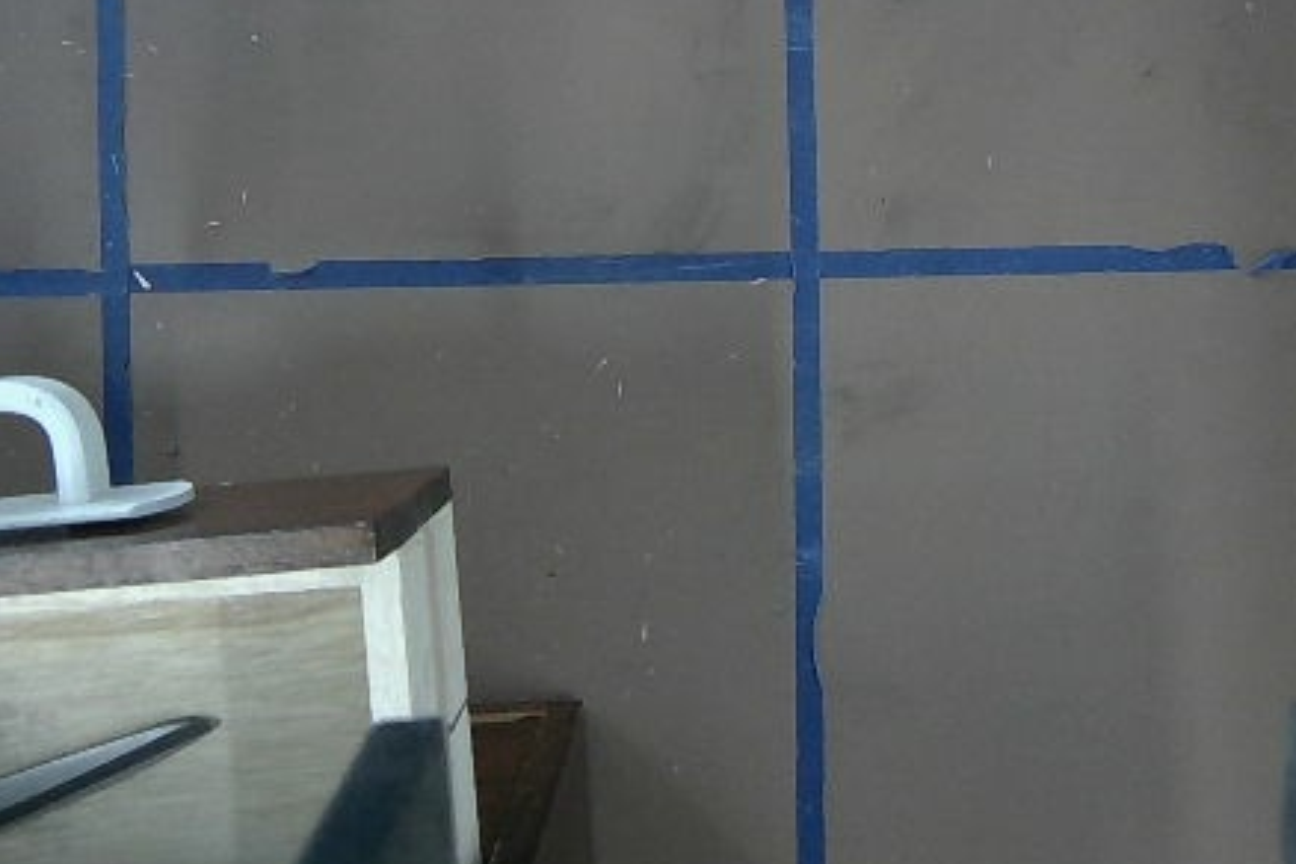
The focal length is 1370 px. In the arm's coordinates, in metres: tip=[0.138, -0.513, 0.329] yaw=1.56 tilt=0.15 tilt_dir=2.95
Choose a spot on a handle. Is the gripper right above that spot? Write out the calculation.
Handle: at (54, 406)
Where the gripper would land: (773, 456)
Gap right in the picture ≈ -0.198 m
Gap up in the picture ≈ 0.030 m
Picture right, in the arm's axes = (cos(yaw), sin(yaw)) = (cos(1.56), sin(1.56)) = (0.011, 1.000)
Picture up, in the arm's axes = (-sin(yaw), cos(yaw)) = (-1.000, 0.011)
Move = gap right × picture right + gap up × picture up = -0.198 × (0.011, 1.000) + 0.030 × (-1.000, 0.011) = (-0.032, -0.198) m
New position = tip + move = (0.138, -0.513) + (-0.032, -0.198) = (0.106, -0.711) m
Length of the move = √((-0.032)² + (-0.198)²) = 0.201 m
Lined up (within 0.02 m)? 0.201 ≥ 0.02, so no
